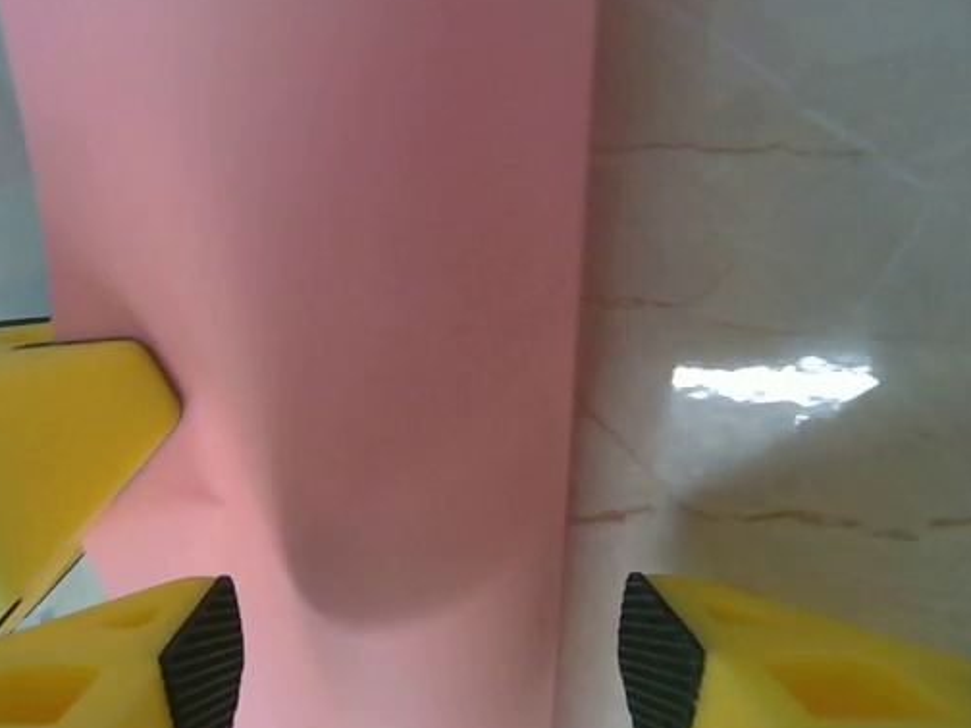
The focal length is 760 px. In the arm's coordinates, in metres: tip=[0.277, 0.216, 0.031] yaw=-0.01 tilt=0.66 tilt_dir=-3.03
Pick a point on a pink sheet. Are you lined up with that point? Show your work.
Pink sheet: at (330, 249)
Where the gripper would land if it went straight down: (503, 531)
Error right in the picture ≈ -0.025 m
Error up in the picture ≈ 0.037 m
Picture right, in the arm's axes = (cos(yaw), sin(yaw)) = (cos(-0.01), sin(-0.01)) = (1.000, -0.010)
Picture up, in the arm's axes = (-sin(yaw), cos(yaw)) = (0.010, 1.000)
Move = error right × picture right + error up × picture up = -0.025 × (1.000, -0.010) + 0.037 × (0.010, 1.000) = (-0.025, 0.037) m
Target = tip + move = (0.277, 0.216) + (-0.025, 0.037) = (0.252, 0.253) m
Length of the move = √((-0.025)² + 0.037²) = 0.045 m
Lined up (within 0.02 m)? 0.045 ≥ 0.02, so no
